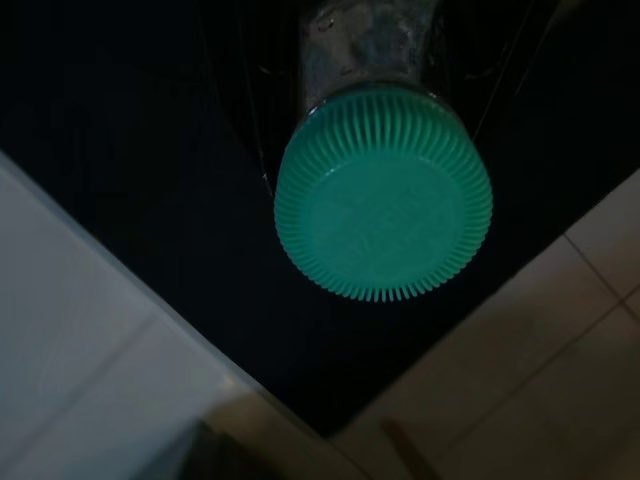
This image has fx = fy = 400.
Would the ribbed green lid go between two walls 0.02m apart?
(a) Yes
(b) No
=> b
